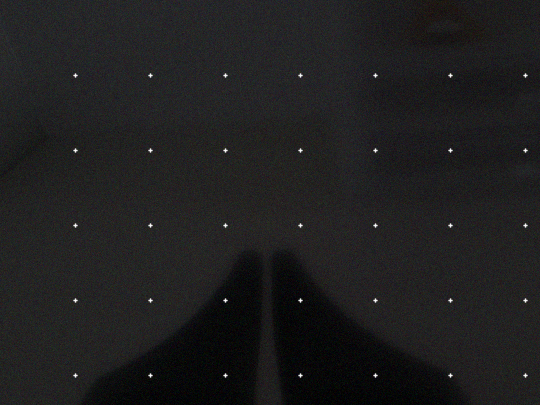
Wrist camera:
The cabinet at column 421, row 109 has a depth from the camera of 0.410 m.
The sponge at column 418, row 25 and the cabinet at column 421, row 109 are 0.078 m apart.
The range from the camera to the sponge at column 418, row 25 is 0.378 m.
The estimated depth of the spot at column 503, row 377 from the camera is 0.279 m.
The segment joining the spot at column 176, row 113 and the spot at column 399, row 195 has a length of 0.399 m.
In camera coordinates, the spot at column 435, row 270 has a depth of 0.367 m.
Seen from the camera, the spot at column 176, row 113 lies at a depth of 0.690 m.
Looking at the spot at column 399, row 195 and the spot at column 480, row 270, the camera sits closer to the spot at column 480, row 270.
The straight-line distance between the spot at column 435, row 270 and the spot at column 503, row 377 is 0.103 m.
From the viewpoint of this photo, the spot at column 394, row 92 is 0.402 m away.
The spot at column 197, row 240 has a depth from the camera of 0.431 m.
